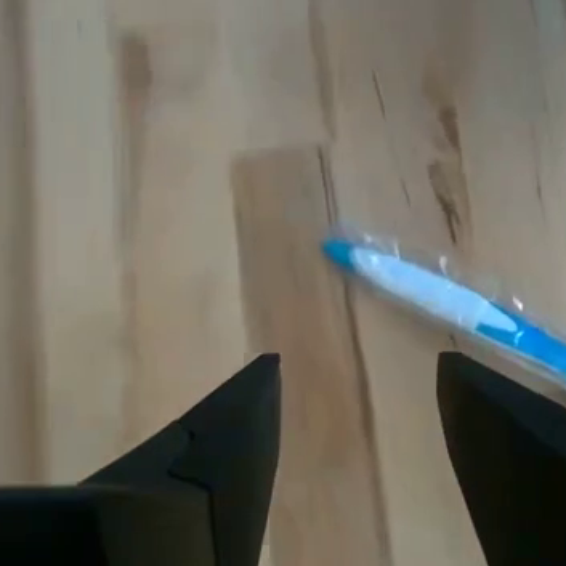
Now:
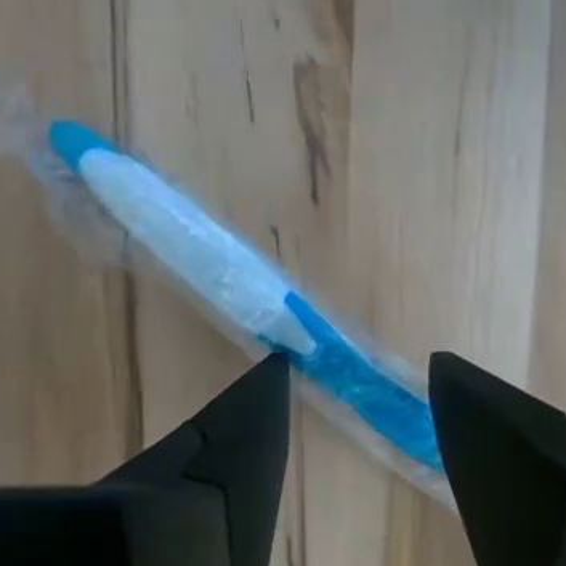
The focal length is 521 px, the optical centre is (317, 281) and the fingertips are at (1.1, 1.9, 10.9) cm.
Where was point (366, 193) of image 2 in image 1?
[485, 230]
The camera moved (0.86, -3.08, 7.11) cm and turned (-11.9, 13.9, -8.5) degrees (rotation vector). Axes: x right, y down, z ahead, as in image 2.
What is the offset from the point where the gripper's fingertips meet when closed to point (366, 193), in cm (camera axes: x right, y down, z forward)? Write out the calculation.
In image 1: (485, 230)
Lens distortion: small
With the camera's turn undone = (485, 230) rotated by (11.9, -13.9, 8.5) degrees = (370, 138)
Parallax in y = 138 − 193 = -55 px
Pixels from centre = 138 − 281 = -143 px
Depth = (focal length × move down − pixels from centre × move ahead) / parallax = (521 × (-3.08) − (-143) × 7.11) / (-55) = (-1604.68 − (-1016.73)) / (-55) = -587.95 / (-55) = 10.7 cm
Right of the camera = (x − centre x) × depth / focal length = (366 − 317) × 10.7 / 521 = 1.0 cm
Down from the camera = (y − centre y) × depth / focal length = (193 − 281) × 10.7 / 521 = -1.8 cm
From the fingertips = (right, down, depth) − fingertips = (1.0, -1.8, 10.7) − (1.1, 1.9, 10.9) = (-0.1, -3.7, -0.2) cm
Between the fingers? no
